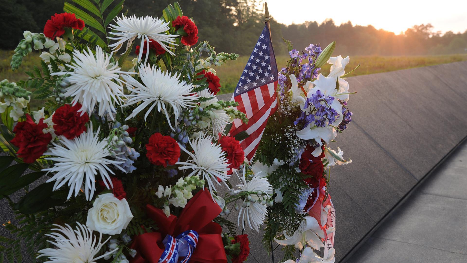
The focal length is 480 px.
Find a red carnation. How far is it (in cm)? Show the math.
Pixel: (31, 139)
Opposite edges: (30, 116), (30, 163)
Span in the image = 163 - 116 = 47 px
Real span ≈ 6.7 cm
Depth = focal length · real span / span in the image = 480 · 6.7 / 47 = 68.4 cm
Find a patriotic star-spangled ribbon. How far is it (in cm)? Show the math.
Pixel: (179, 247)
Opposite edges: (158, 262), (197, 233)
Span in the image = √((197 - 158)² + (262 - 233)²) = 49 px
Real span ≈ 8.1 cm
Depth = focal length · real span / span in the image = 480 · 8.1 / 49 = 79.3 cm
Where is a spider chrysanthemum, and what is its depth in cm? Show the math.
Pixel: (81, 163)
Opposite edges: (43, 170), (122, 162)
Span in the image = √((122 - 43)² + (170 - 162)²) = 79 px
Real span ≈ 11.5 cm
Depth = focal length · real span / span in the image = 480 · 11.5 / 79 = 69.9 cm
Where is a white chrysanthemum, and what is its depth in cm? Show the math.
Pixel: (94, 81)
Opposite edges: (77, 50), (112, 118)
Span in the image = √((112 - 77)² + (118 - 50)²) = 76 px
Real span ≈ 11.2 cm
Depth = focal length · real span / span in the image = 480 · 11.2 / 76 = 70.7 cm
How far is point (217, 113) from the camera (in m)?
0.854
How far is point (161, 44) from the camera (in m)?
0.790
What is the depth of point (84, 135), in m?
0.712
